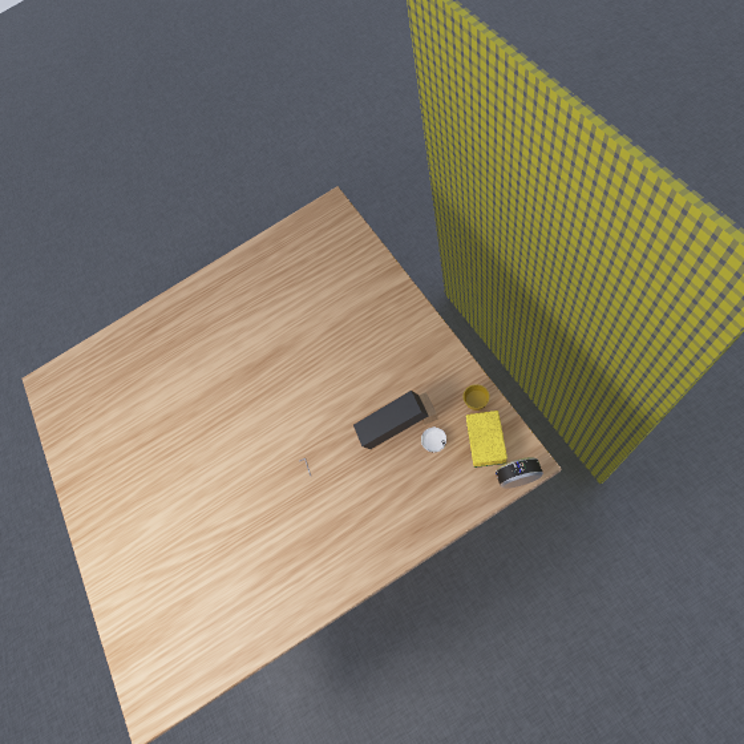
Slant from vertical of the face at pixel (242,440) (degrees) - 90°
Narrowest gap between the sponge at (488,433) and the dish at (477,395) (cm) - 1.4 cm
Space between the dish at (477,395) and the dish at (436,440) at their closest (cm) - 7.4 cm
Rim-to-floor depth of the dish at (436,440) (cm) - 1.1 cm
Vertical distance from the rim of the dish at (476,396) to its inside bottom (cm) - 2.0 cm
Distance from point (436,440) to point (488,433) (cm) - 11.2 cm
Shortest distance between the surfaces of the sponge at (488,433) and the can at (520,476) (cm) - 1.6 cm
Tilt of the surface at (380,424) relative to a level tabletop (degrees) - 16°
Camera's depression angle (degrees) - 64°
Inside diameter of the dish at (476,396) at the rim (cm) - 5.0 cm
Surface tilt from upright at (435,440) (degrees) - 89°
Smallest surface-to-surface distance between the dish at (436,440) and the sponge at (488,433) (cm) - 4.6 cm
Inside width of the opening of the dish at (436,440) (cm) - 5.1 cm
